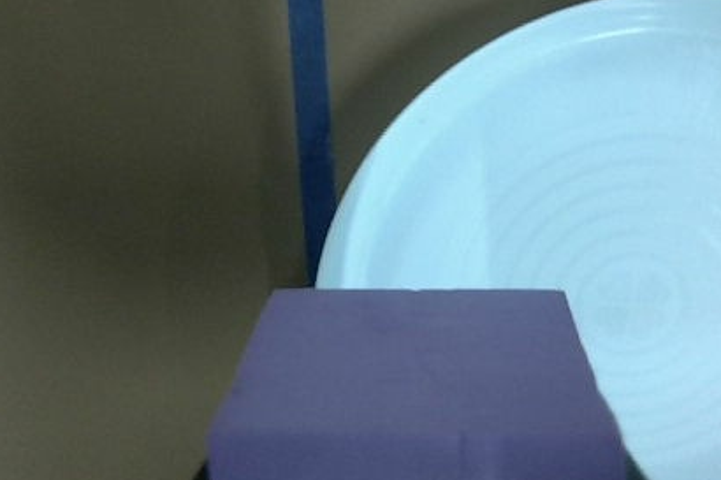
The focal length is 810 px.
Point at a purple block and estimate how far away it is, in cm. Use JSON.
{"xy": [405, 431], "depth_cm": 11.6}
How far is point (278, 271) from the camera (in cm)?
24.5
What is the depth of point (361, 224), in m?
0.228
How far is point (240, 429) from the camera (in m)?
0.118
